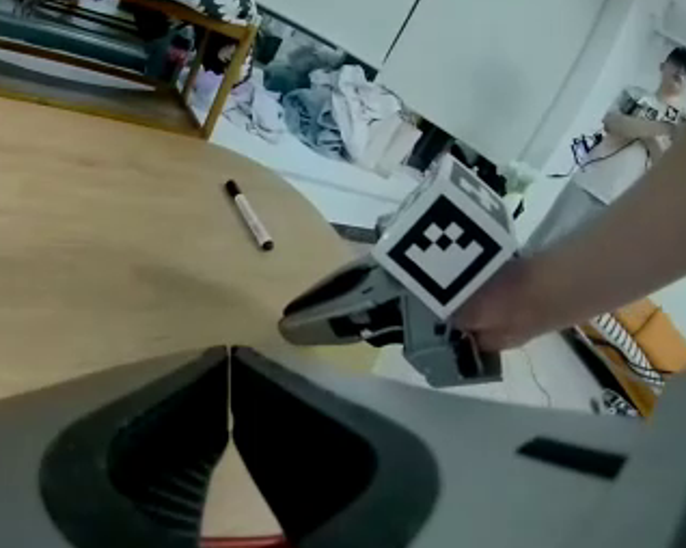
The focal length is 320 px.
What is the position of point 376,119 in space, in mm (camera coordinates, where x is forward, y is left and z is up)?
(1191, -152, 575)

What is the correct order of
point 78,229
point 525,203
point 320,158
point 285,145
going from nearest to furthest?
point 78,229
point 285,145
point 320,158
point 525,203

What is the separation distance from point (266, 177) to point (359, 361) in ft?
1.241

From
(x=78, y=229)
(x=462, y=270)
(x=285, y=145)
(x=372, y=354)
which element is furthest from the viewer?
(x=285, y=145)

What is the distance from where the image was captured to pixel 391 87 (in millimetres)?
1333

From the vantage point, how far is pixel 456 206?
0.203 meters

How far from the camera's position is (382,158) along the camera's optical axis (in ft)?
4.374

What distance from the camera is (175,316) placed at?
0.276 meters

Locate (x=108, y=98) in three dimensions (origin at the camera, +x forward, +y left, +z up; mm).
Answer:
(499, 482, 365)

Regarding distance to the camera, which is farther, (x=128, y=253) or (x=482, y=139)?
(x=482, y=139)

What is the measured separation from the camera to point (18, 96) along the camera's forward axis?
287mm

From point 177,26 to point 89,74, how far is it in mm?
260

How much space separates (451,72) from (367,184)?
742 millimetres

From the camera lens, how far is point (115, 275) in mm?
256

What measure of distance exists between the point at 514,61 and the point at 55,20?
90.10 inches

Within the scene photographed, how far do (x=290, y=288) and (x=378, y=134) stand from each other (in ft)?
3.322

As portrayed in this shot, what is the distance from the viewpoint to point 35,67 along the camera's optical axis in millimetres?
413

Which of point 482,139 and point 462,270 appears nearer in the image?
point 462,270

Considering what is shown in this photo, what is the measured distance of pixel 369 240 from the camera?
1.780 metres

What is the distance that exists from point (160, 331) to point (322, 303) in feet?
0.485

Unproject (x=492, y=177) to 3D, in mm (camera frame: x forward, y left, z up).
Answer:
(2433, -1147, 660)

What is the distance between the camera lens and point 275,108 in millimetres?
994

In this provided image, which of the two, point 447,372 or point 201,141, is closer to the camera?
point 447,372
